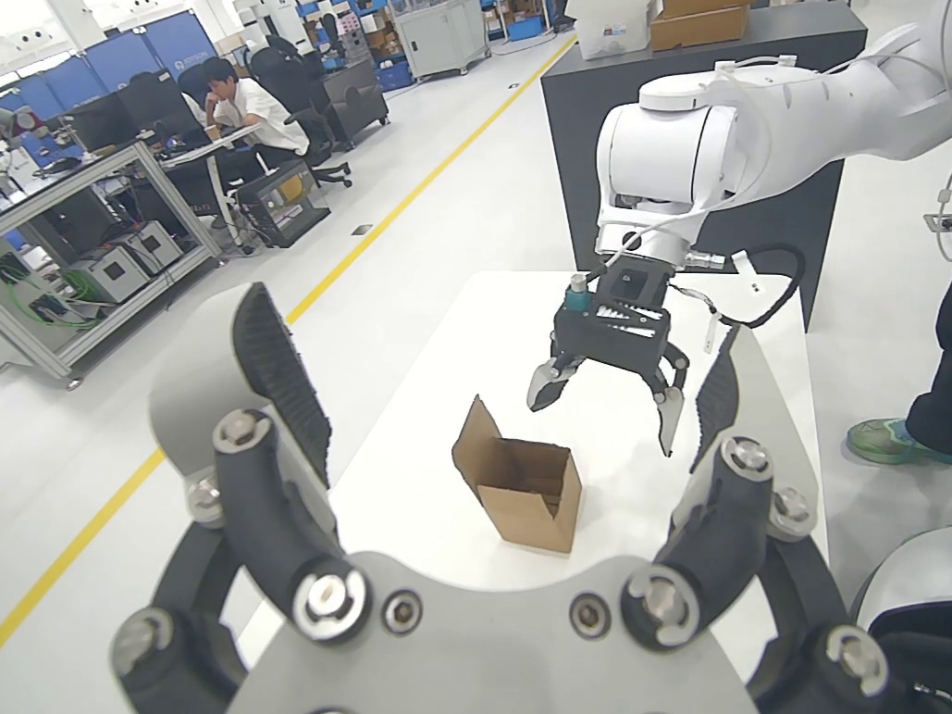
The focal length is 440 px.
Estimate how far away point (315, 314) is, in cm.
225.5
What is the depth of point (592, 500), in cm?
52.2
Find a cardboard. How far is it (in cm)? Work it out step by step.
Position in the image: (533, 518)
Edges: (494, 523), (541, 442)
Size in the image = √((541 − 494)² + (523 − 442)²) = 94 px
Physical size ≈ 10.0 cm
Distance from the camera = focal length × physical size ÷ size in the image = 440 × 10.0 ÷ 94 = 46.8 cm
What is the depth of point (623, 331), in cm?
35.5
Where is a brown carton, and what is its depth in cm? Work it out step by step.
Position in the image: (714, 25)
Edges: (650, 30), (744, 26)
Size in the image = √((744 − 650)² + (30 − 26)²) = 94 px
Physical size ≈ 21.4 cm
Distance from the camera = focal length × physical size ÷ size in the image = 440 × 21.4 ÷ 94 = 100.2 cm
